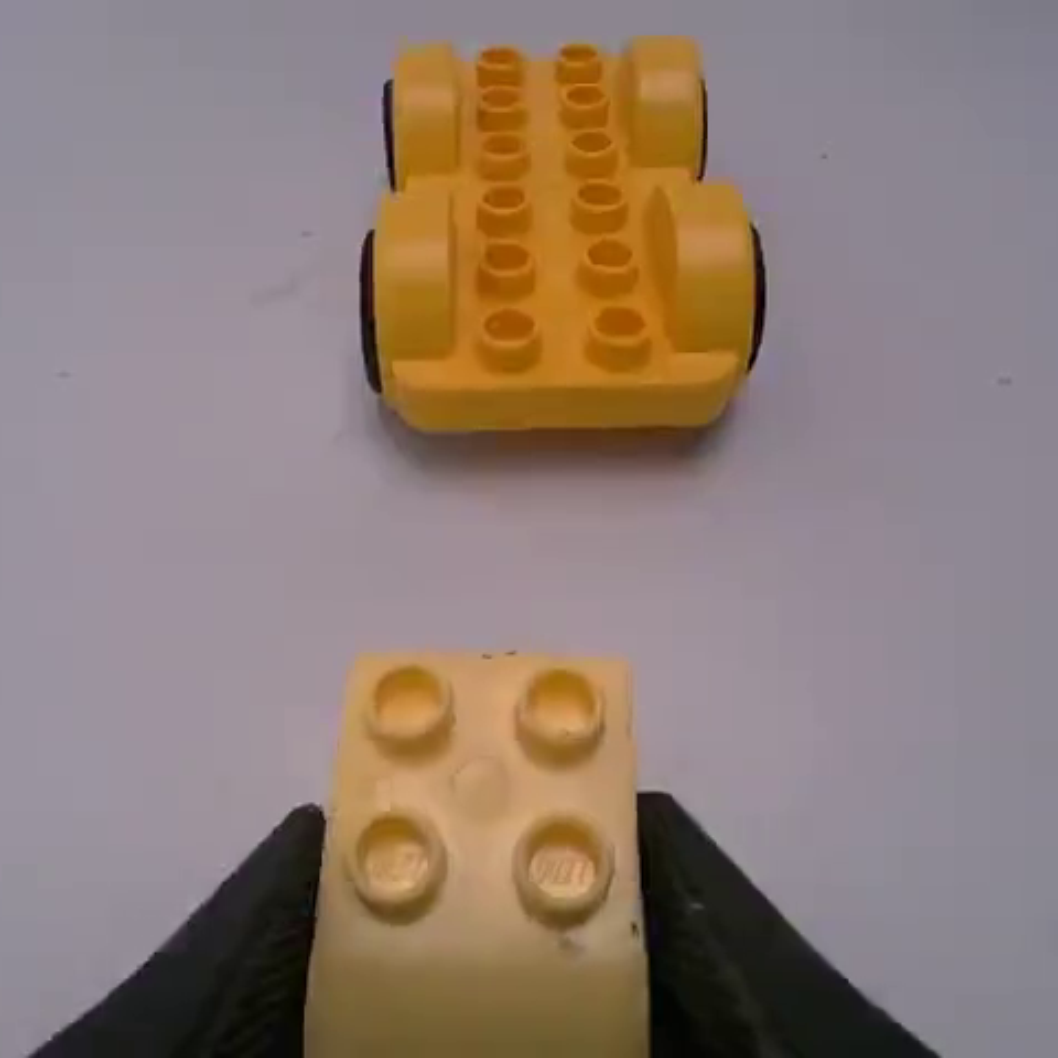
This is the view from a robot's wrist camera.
will need to grip the yellow studded block at (560, 281), how wide is it
(Unit: metres) Tell me briefly.
Answer:
It's about 0.054 m across.
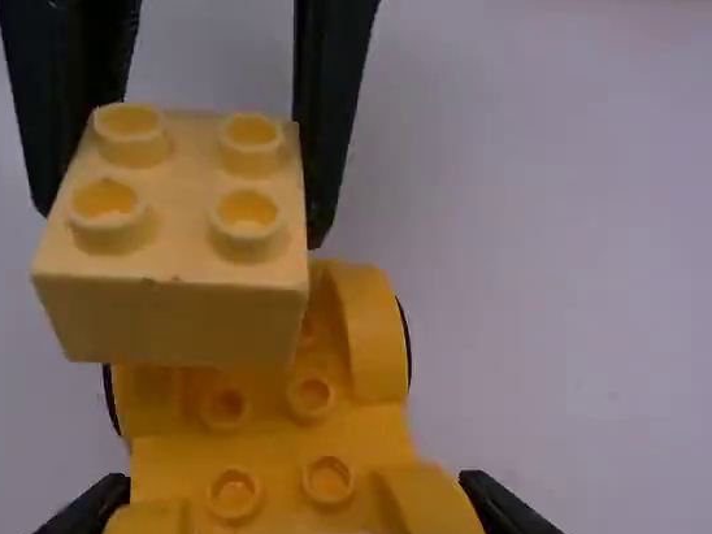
will need to grip the block at (170, 261), how wide is it
(Unit: metres) Tell me briefly.
Answer:
It's about 0.031 m across.
